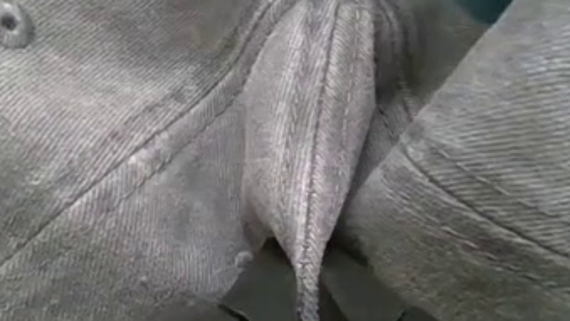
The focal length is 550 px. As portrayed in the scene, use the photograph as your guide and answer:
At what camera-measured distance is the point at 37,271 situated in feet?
0.328

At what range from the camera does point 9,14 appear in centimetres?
10.4

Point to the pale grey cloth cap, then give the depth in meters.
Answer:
(207, 150), 0.113 meters

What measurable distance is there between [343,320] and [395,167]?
1.47 inches

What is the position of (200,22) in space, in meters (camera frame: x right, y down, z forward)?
(-0.018, -0.029, 0.116)

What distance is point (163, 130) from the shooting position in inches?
4.34

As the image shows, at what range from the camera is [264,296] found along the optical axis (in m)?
0.078

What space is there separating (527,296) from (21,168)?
0.312ft

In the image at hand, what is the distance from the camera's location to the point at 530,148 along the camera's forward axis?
0.312 feet

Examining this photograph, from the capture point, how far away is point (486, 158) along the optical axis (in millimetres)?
96

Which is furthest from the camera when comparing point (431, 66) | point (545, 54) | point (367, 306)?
point (431, 66)

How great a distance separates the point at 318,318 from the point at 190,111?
5.1 cm

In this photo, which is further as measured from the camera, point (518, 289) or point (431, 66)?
point (431, 66)

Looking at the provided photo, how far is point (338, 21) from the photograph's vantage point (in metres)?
0.114

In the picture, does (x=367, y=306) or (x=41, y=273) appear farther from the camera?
(x=41, y=273)

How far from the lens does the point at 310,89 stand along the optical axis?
0.353 ft

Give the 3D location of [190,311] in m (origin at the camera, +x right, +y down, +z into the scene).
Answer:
(-0.019, 0.030, 0.106)
